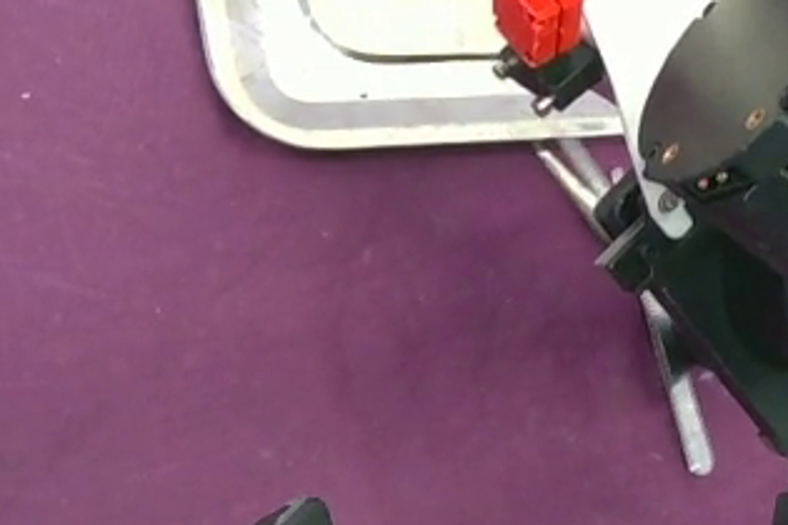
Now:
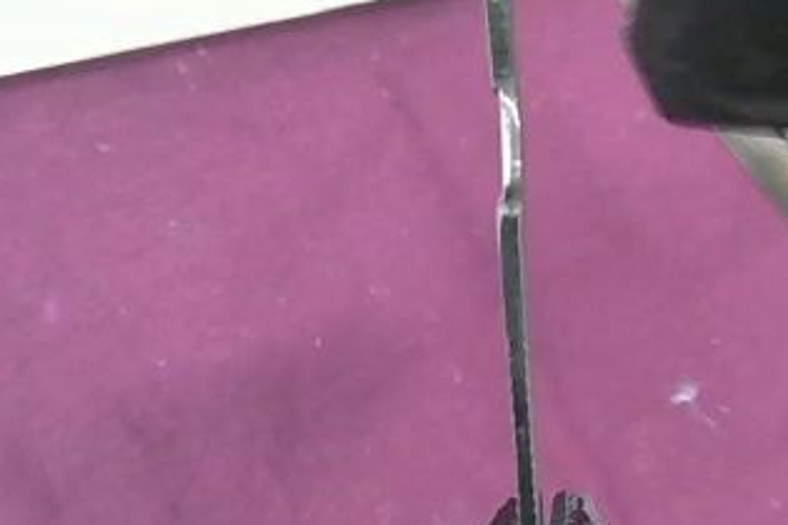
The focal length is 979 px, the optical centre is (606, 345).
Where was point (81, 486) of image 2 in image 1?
[367, 364]
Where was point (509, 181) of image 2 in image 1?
hidden
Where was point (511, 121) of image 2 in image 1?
hidden
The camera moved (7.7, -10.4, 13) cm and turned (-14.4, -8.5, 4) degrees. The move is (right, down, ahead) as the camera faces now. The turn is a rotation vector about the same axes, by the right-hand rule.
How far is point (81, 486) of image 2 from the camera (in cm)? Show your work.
Match in image 1: (367, 364)
Lens distortion: small
Corrected for the turn = (367, 364) rotated by (14.4, 8.5, -4) degrees = (506, 128)
Parallax in x = 506 − 81 = 425 px
Pixels from centre = 506 − 606 = -100 px
Depth = (focal length × move right − pixels from centre × move ahead) / parallax = (979 × 7.7 − (-100) × 13) / 425 = (7538.3 − (-1300)) / 425 = 8838.3 / 425 = 20.8 cm
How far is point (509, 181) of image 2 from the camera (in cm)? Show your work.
Match in image 1: hidden, so can't triangulate
Depth ≈ 22.5 cm
